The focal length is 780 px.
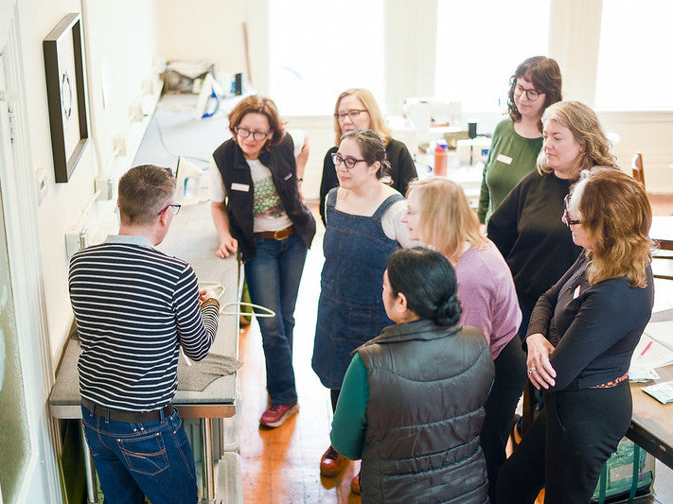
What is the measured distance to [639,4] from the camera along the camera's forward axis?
726 cm

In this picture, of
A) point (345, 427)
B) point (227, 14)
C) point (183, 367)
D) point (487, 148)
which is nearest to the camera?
point (345, 427)

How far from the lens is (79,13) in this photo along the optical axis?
323cm

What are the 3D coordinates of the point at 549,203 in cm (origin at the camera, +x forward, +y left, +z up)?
(304, -83, 19)

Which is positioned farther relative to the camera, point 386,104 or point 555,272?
point 386,104

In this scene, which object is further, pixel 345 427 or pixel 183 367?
pixel 183 367

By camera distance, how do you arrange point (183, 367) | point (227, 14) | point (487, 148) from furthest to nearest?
1. point (227, 14)
2. point (487, 148)
3. point (183, 367)

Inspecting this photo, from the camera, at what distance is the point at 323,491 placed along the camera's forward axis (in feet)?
10.9

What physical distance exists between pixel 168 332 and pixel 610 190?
131 centimetres

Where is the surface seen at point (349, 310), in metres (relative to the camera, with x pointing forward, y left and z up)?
(3.00, -0.05, -0.23)

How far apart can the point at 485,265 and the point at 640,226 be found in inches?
19.6

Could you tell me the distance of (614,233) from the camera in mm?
2211

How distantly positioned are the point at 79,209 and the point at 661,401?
2.23 meters

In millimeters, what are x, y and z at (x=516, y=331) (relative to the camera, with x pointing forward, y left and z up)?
(2691, -620, -274)

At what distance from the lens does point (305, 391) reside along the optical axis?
4.15 meters

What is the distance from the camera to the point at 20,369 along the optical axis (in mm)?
2107

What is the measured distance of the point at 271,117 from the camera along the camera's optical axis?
3329mm

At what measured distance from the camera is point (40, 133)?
2.45 m

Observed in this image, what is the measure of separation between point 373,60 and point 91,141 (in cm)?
433

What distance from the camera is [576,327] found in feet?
7.37

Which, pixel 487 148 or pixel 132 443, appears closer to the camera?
pixel 132 443

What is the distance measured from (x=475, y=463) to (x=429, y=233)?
0.78 meters

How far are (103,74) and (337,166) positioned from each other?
145 cm
